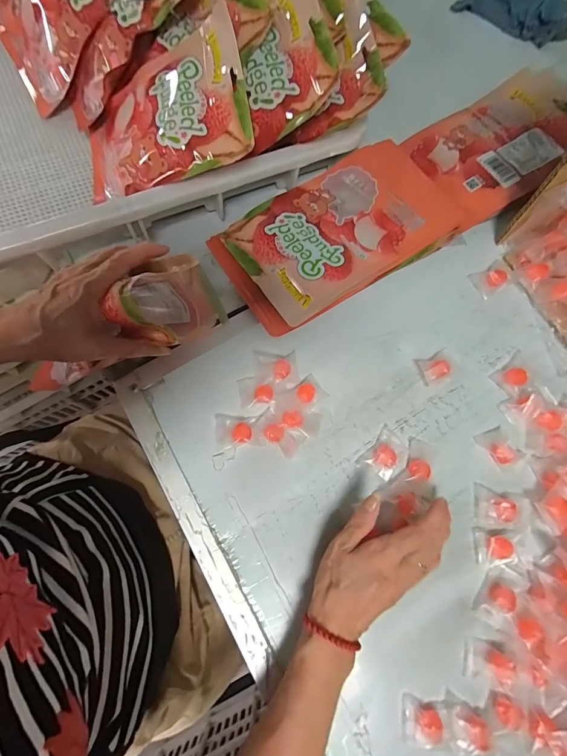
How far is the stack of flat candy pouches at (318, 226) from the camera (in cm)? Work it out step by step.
Edges: (236, 290), (428, 178)
True size ≈ 27.1 cm
Size in the image = √((428 − 236)² + (290 − 178)²) = 222 px
Focal length ≈ 350 px
Distance from the camera = focal length × true size ÷ size in the image = 350 × 27.1 ÷ 222 = 42.7 cm
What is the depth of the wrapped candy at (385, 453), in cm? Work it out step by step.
Edges: (400, 437), (371, 473)
True size ≈ 4.8 cm
Size in the image = √((400 − 371)² + (473 − 437)²) = 46 px
Distance from the camera = focal length × true size ÷ size in the image = 350 × 4.8 ÷ 46 = 36.5 cm
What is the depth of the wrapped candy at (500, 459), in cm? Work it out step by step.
Edges: (494, 427), (515, 491)
True size ≈ 7.0 cm
Size in the image = √((515 − 494)² + (491 − 427)²) = 67 px
Distance from the camera = focal length × true size ÷ size in the image = 350 × 7.0 ÷ 67 = 36.6 cm
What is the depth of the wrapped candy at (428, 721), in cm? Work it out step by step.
Edges: (426, 701), (426, 749)
True size ≈ 4.2 cm
Size in the image = 749 − 701 = 48 px
Distance from the camera = focal length × true size ÷ size in the image = 350 × 4.2 ÷ 48 = 30.6 cm
